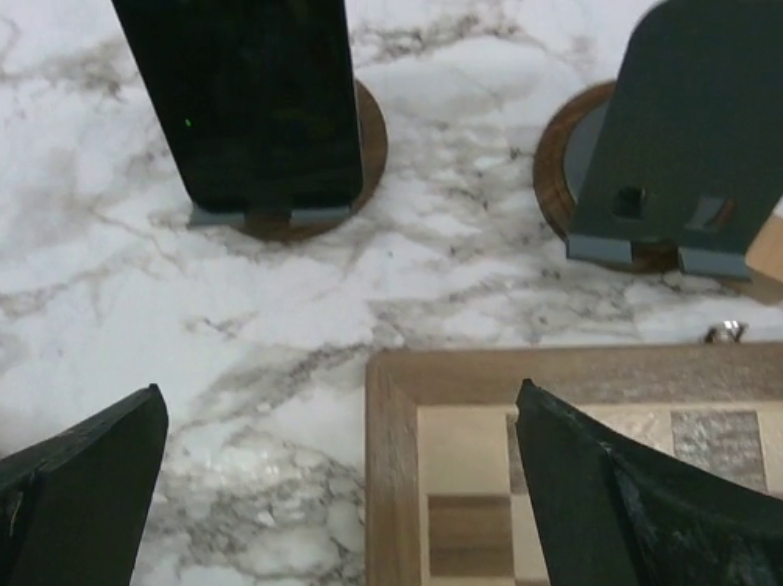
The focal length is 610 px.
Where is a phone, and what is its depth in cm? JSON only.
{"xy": [237, 36], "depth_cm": 19.5}
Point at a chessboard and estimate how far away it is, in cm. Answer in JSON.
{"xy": [763, 415], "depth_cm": 22.5}
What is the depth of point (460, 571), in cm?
22.4
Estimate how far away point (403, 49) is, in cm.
30.3
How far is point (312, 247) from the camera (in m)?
0.28
